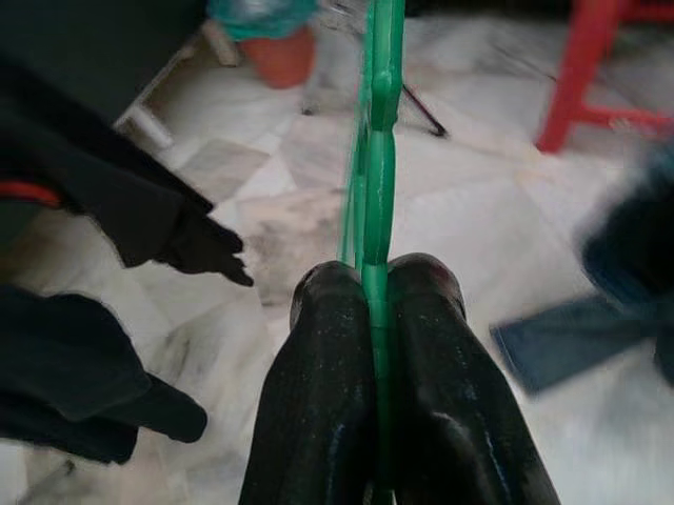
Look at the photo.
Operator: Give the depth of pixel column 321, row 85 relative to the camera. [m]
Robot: 1.188m
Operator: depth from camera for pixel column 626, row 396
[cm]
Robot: 64.1cm
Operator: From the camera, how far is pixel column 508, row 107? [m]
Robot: 0.967m
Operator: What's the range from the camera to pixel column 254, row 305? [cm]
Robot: 90.5cm
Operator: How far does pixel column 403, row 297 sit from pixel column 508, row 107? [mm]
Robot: 1028mm
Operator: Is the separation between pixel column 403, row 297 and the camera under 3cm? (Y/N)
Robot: N
